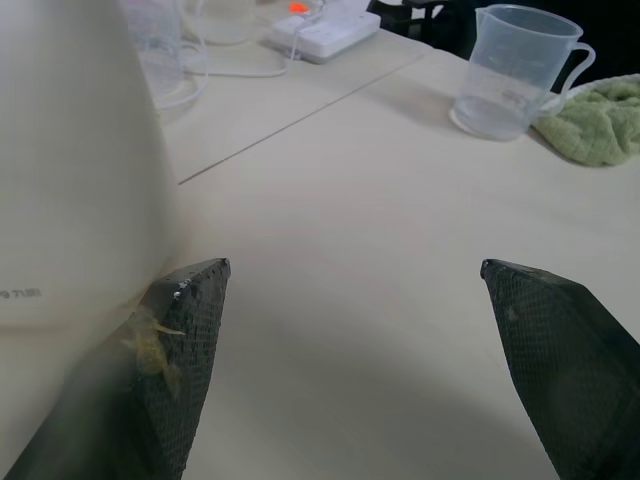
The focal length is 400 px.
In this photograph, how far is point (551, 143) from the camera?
0.43 meters

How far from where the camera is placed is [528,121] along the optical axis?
1.338 ft

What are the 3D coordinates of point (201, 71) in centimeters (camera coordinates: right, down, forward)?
(-13.5, -19.8, 44.7)

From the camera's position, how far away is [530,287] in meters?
0.08

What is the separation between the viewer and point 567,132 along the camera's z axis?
16.24 inches

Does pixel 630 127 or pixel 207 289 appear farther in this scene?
pixel 630 127

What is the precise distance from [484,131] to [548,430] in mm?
397

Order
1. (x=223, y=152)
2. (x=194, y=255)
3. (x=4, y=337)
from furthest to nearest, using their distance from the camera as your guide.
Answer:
(x=223, y=152)
(x=194, y=255)
(x=4, y=337)

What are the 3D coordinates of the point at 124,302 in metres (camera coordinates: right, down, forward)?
(-0.108, 0.033, 0.216)

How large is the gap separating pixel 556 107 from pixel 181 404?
481mm

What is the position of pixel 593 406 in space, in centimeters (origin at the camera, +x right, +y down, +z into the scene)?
(4.4, 2.6, 6.2)

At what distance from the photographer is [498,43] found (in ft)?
1.17

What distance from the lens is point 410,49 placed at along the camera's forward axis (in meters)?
0.59

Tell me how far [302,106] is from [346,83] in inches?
3.58

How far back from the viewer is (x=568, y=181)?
1.278 feet

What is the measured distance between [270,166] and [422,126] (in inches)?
7.31

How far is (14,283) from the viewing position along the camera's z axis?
0.594 ft

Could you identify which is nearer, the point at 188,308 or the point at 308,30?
the point at 188,308

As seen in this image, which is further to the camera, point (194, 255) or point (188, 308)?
point (194, 255)

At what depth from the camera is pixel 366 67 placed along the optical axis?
20.41 inches

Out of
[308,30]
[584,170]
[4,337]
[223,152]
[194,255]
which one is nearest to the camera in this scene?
[4,337]

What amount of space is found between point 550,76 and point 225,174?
31.6 cm

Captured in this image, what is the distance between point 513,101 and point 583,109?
89 mm
